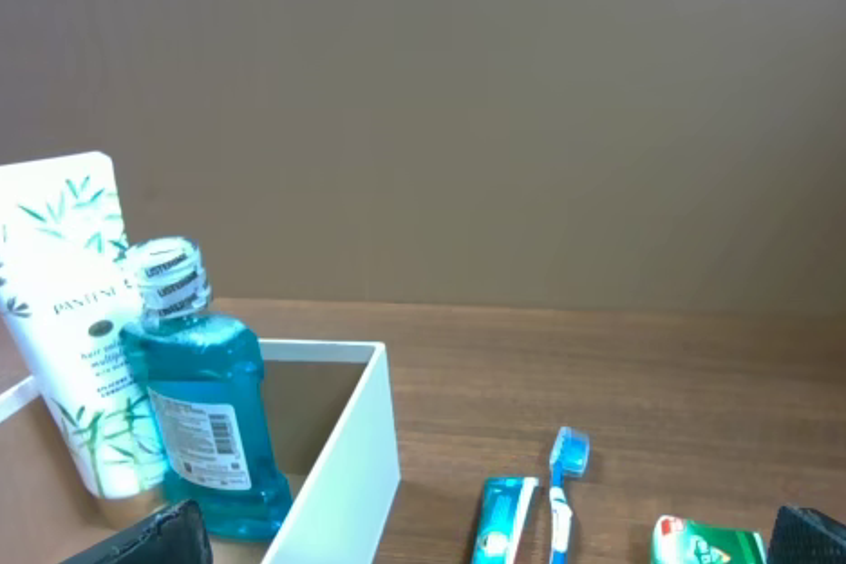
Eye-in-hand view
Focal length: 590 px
gripper to the blue Listerine mouthwash bottle at column 190, row 346: go left or go right? Left.
Tell me the distance from the camera to the white Pantene tube at column 33, row 216. Roughly 278 millimetres.
How much reach is still needed along the approach axis to get level with the blue Listerine mouthwash bottle at column 190, row 346? Roughly 178 millimetres.
